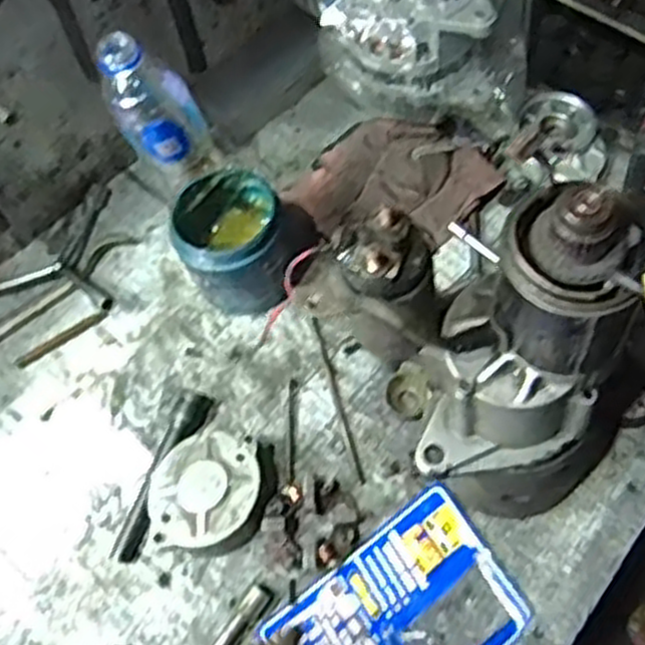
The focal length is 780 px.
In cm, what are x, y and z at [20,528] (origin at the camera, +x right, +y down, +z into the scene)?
(-22.0, 14.6, 67.4)

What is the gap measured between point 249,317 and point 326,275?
29.9cm

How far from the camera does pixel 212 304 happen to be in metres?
0.73

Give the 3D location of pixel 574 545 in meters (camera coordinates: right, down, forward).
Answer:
(0.190, 0.161, 0.594)

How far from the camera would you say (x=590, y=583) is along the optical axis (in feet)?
1.91

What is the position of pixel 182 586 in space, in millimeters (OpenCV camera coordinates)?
(-94, 183, 634)

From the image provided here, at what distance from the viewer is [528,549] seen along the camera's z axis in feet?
1.97

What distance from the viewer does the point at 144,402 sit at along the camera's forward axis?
702 millimetres

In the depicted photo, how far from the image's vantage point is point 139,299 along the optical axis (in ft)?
2.46

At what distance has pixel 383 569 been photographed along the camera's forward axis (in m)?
0.61

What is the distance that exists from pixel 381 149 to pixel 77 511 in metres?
0.40

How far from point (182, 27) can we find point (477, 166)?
306 millimetres

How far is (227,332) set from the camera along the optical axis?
72.0 centimetres

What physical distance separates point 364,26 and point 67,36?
0.25 m

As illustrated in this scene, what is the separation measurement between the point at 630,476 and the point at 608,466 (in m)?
0.02

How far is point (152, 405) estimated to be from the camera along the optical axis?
70.0cm

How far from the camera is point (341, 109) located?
2.671 feet
